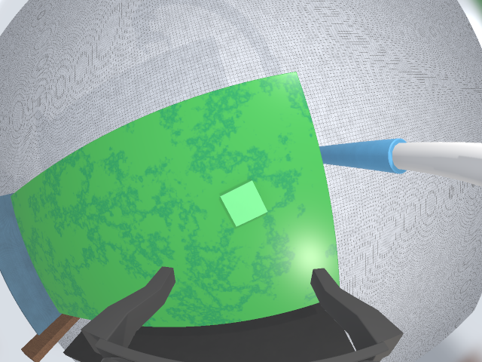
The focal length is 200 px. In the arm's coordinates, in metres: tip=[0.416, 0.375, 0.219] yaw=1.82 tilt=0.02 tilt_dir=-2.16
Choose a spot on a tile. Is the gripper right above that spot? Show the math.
Tile: pixel (244, 203)
Going straight down, the gripper lands at: (245, 197)
Offset right in the picture ≈ -0.001 m
Offset up in the picture ≈ -0.013 m
Picture right, in the arm's axes = (cos(yaw), sin(yaw)) = (cos(1.82), sin(1.82)) = (-0.247, 0.969)
Picture up, in the arm's axes = (-sin(yaw), cos(yaw)) = (-0.969, -0.247)
Move = offset right × picture right + offset up × picture up = -0.001 × (-0.247, 0.969) + (-0.013) × (-0.969, -0.247) = (0.013, 0.002) m
Goal = tip + move = (0.416, 0.375) + (0.013, 0.002) = (0.429, 0.377) m
Length of the move = √(0.013² + 0.002²) = 0.013 m
Lined up (within 0.02 m)? 0.013 < 0.02, so yes
